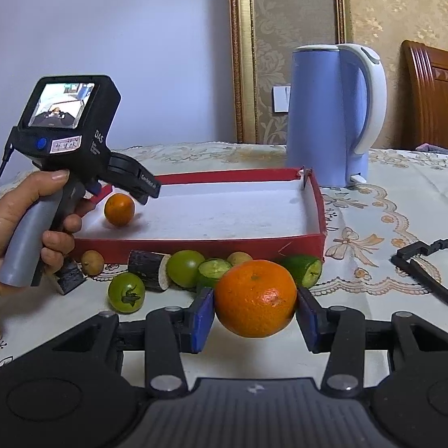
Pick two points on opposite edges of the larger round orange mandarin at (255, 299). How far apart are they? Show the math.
Physical span ≈ 3.7 cm
Edges: (255, 259), (255, 338)
Span in the image = 338 − 259 = 79 px
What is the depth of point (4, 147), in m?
1.008
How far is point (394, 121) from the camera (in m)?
1.038
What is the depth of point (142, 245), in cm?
28.8
